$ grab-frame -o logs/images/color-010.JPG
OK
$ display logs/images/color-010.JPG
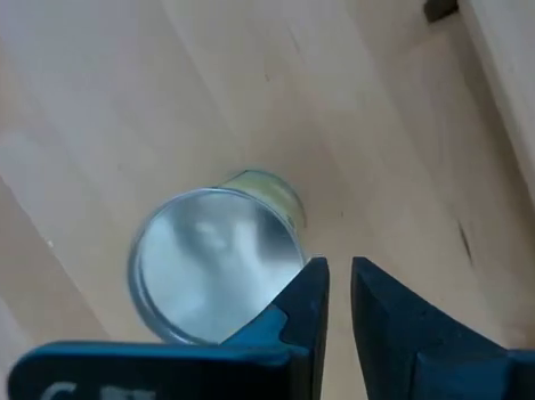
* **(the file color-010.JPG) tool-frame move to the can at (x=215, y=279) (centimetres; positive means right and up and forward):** (-5, -3, 4)
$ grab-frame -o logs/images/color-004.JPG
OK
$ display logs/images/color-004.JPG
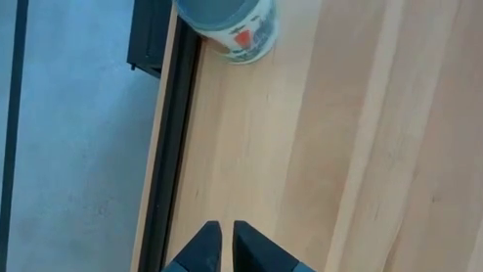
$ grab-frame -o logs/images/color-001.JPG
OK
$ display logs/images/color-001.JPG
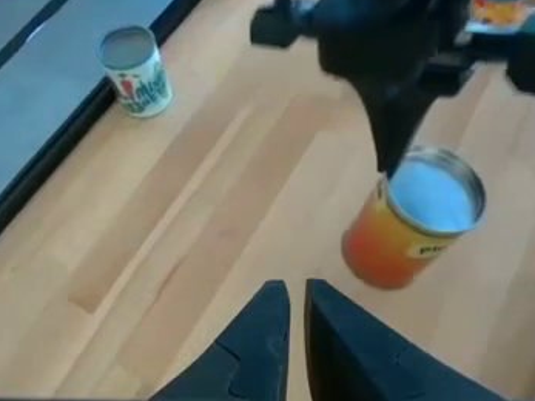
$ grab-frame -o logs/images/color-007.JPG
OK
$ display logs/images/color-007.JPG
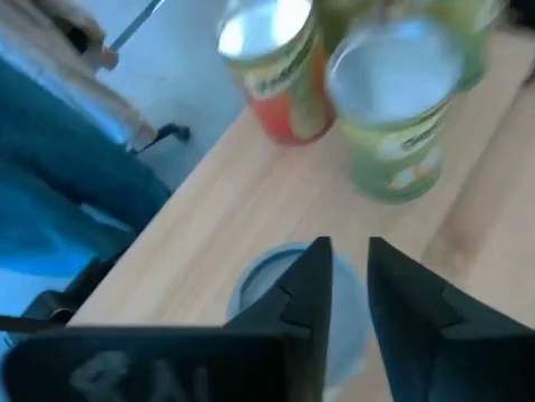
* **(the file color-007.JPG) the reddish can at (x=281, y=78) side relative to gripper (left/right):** left
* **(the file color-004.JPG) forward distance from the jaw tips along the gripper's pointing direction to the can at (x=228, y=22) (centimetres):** 14
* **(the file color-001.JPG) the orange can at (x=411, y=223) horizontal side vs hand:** right
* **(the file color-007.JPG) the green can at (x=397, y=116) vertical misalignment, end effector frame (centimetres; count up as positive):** 3
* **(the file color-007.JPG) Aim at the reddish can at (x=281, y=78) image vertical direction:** up
